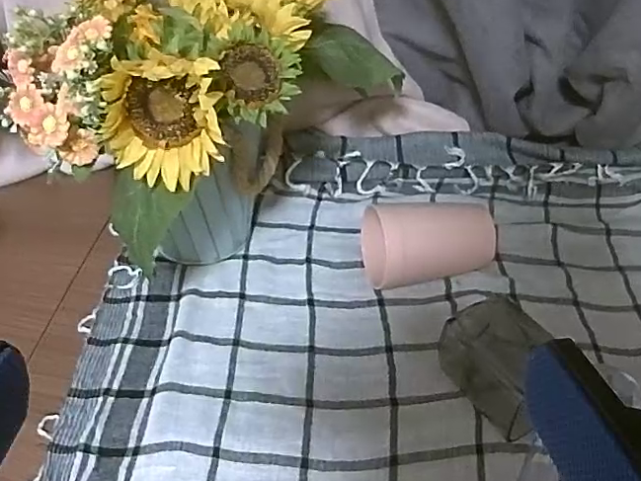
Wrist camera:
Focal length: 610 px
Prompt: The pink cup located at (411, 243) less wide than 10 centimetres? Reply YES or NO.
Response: YES.

